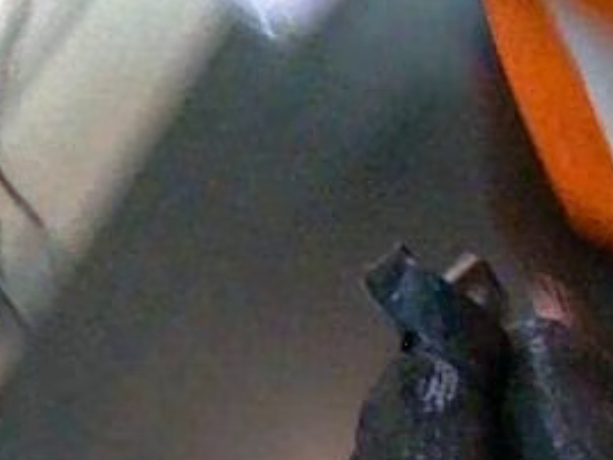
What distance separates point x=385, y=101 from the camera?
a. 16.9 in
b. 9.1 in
b. 9.1 in
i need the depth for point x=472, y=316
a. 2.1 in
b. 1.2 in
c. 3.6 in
c. 3.6 in
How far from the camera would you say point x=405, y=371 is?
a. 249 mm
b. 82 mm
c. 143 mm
b. 82 mm
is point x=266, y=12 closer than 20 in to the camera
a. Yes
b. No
a. Yes
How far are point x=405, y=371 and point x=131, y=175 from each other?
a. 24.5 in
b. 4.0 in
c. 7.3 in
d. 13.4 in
c. 7.3 in
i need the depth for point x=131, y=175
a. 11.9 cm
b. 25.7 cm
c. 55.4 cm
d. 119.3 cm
b. 25.7 cm
